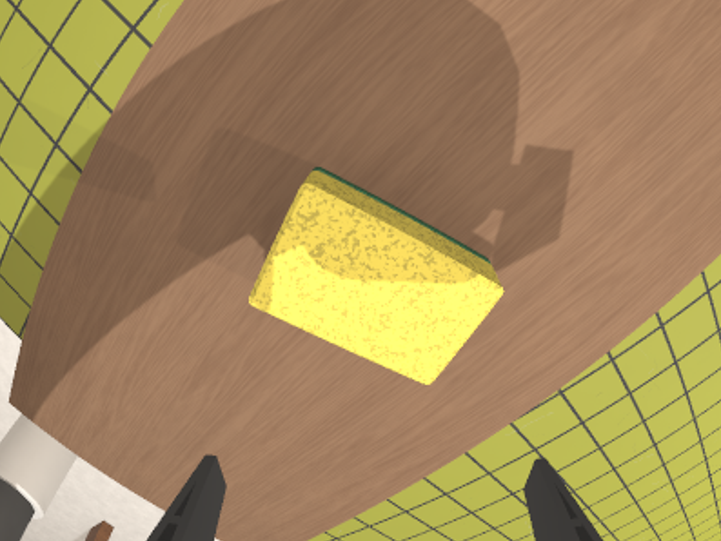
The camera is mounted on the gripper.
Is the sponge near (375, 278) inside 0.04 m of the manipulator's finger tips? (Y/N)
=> N
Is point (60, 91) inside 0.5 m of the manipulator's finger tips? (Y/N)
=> Y
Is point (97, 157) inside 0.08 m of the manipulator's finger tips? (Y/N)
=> N
